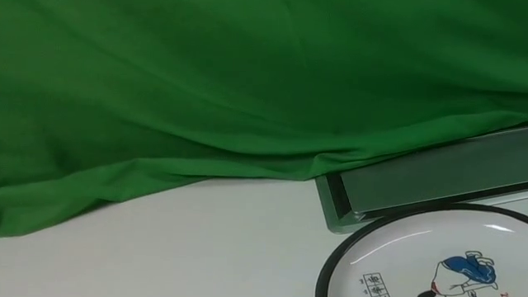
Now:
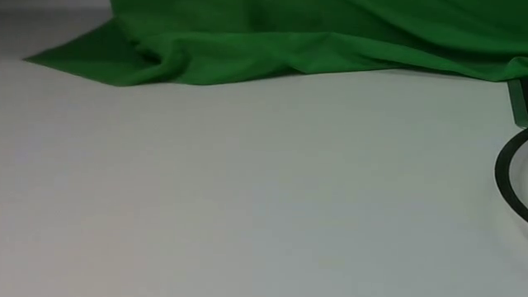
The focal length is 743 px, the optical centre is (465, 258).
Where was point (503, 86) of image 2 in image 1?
[312, 183]
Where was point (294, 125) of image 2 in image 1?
[123, 269]
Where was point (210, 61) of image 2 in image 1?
[23, 209]
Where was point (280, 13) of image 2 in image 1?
[84, 148]
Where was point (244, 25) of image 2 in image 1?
[49, 164]
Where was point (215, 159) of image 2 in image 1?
out of view
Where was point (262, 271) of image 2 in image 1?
out of view
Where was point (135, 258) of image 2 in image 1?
out of view
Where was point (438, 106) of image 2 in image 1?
[255, 219]
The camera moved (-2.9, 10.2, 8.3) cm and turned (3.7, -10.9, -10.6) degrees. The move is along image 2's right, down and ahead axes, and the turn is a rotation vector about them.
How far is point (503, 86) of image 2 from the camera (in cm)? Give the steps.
Match in image 1: (312, 183)
Lens distortion: small
With the camera's turn undone = (312, 183) rotated by (-3.7, 10.9, 10.6) degrees = (467, 219)
Shift in y = 219 - 86 = 133 px
Pixels from centre = 219 - 258 = -39 px
Depth = (focal length * move down - pixels from centre * move ahead) / shift = (743 * 10.2 - (-39) * 8.3) / 133 = (7578.6 - (-323.7)) / 133 = 7902.3 / 133 = 59.4 cm
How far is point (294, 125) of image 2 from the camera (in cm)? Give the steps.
Match in image 1: (123, 269)
Lens distortion: small
With the camera's turn undone = (123, 269) rotated by (-3.7, 10.9, 10.6) degrees = (281, 268)
Shift in y = 268 - 125 = 143 px
Pixels from centre = 268 - 258 = 10 px
Depth = (focal length * move down - pixels from centre * move ahead) / shift = (743 * 10.2 - 10 * 8.3) / 143 = (7578.6 - 83) / 143 = 7495.6 / 143 = 52.4 cm
